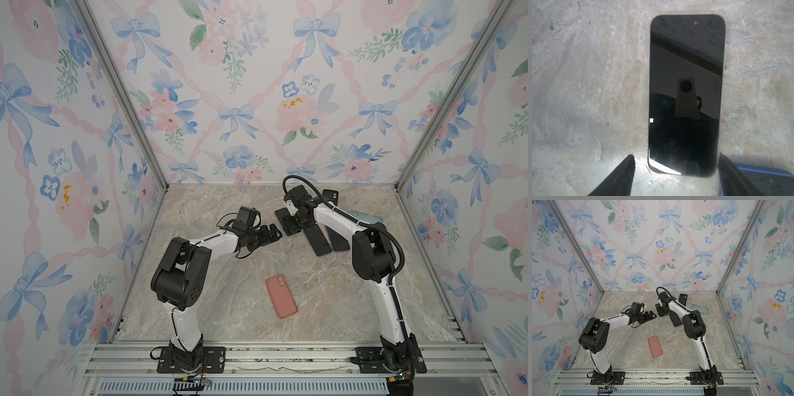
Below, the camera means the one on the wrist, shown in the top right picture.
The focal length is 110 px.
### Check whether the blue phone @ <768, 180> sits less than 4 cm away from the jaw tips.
nope

